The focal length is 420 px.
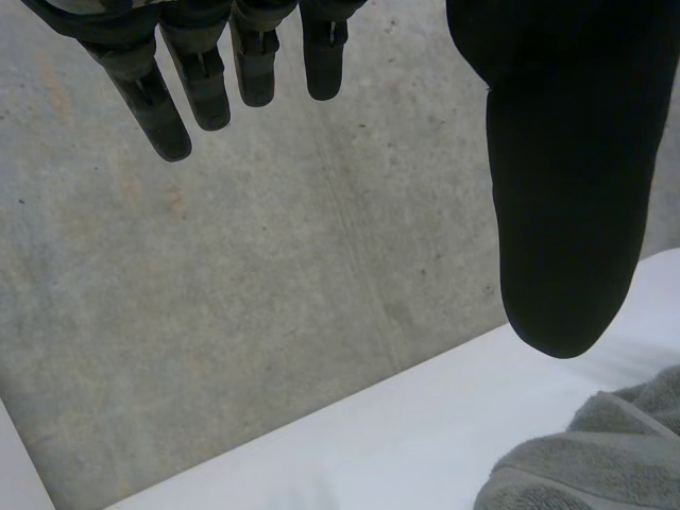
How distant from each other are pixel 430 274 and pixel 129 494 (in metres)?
0.607

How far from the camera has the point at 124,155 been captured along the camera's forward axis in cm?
61.8

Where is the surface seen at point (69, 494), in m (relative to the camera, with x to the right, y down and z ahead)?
(-0.410, 0.357, 0.625)

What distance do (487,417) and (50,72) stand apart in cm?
76.2

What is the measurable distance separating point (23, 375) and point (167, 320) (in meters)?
0.211

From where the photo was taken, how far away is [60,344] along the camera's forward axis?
0.612 m

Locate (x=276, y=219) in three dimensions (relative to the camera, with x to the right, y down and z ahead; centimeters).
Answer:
(-10.4, -6.4, 67.8)

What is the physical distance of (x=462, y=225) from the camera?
2.489 feet

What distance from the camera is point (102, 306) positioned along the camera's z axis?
0.623 metres

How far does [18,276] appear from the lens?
0.594 metres

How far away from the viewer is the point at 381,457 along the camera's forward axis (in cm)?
52.6

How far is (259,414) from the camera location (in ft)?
2.258

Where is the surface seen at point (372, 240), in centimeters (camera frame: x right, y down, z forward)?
(5.4, -3.1, 71.9)

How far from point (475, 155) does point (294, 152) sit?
0.329m

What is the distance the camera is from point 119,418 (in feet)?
2.090

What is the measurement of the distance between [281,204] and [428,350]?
369mm

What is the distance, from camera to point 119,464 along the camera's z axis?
64.0 cm

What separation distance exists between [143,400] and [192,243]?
25.5 centimetres
